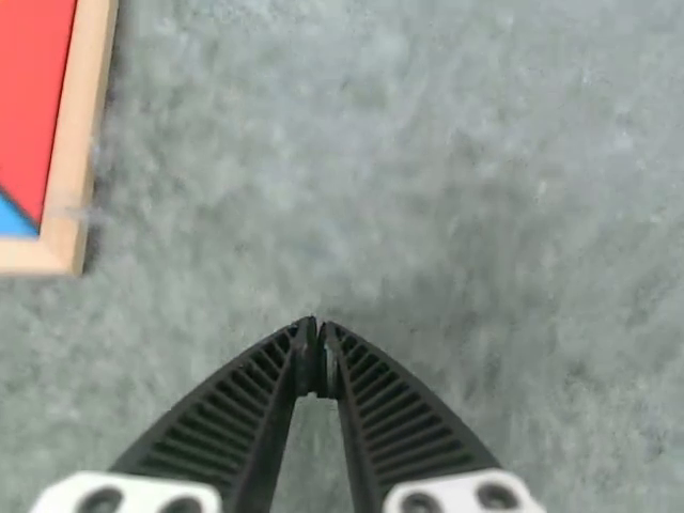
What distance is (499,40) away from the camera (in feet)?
0.671

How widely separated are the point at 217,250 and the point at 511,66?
142 mm

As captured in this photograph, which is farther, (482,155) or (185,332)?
(482,155)

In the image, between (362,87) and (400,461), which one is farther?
(362,87)

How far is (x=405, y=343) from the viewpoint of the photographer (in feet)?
0.530

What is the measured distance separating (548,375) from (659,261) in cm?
7.1

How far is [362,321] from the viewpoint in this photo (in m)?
0.160

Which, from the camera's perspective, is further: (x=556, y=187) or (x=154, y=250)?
(x=556, y=187)

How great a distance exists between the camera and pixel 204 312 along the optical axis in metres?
0.150

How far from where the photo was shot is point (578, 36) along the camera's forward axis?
0.707 feet

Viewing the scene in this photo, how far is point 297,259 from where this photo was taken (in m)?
0.161

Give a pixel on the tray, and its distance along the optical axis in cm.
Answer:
(82, 151), 14.6 cm

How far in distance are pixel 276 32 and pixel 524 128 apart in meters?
0.103

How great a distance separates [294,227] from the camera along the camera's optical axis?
0.163 m

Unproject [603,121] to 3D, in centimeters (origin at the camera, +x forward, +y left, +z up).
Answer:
(20.4, -10.6, 5.7)

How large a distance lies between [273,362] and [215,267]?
5.4cm

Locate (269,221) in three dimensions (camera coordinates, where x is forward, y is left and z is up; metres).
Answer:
(0.162, 0.028, 0.012)

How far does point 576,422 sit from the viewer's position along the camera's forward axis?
169 millimetres
